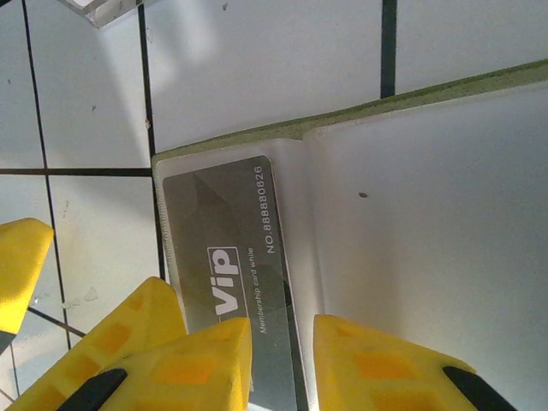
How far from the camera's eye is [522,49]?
0.245 feet

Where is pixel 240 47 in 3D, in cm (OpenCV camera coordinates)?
(-1.1, -5.5, 11.4)

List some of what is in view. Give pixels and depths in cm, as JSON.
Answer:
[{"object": "card holder", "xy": [428, 215], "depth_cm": 9.0}, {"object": "dark grey VIP credit card", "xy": [223, 223], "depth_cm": 11.6}]

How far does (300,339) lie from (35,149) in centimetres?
19.8

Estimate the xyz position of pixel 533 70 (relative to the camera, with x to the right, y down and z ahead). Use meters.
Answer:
(0.057, -0.031, 0.074)

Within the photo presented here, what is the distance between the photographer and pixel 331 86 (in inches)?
3.91

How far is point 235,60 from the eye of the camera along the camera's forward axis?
0.381ft

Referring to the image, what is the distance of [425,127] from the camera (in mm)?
87

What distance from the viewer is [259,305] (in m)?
0.11

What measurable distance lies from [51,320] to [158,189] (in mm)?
160

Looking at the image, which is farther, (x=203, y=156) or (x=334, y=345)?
(x=203, y=156)

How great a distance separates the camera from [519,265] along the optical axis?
0.265 ft

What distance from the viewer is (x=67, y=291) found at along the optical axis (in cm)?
20.9

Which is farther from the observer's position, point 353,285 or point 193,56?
point 193,56

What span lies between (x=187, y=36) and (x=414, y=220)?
0.10m

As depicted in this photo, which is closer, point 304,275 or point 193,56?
point 304,275

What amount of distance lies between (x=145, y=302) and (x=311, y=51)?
0.328ft

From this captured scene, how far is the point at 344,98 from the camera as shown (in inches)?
3.85
